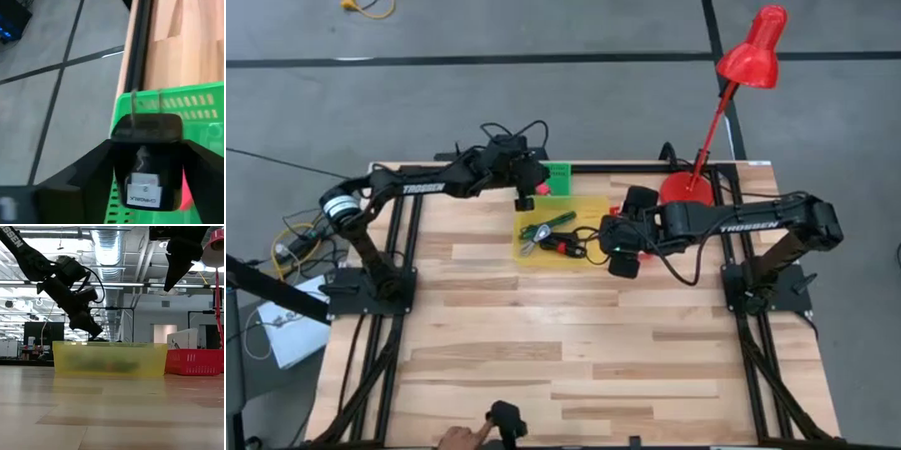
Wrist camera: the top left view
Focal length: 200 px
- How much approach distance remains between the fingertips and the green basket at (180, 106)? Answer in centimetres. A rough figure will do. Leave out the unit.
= 10
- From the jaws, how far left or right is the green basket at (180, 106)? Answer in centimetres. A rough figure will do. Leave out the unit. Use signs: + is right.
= 4
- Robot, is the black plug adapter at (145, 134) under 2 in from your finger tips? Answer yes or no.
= yes
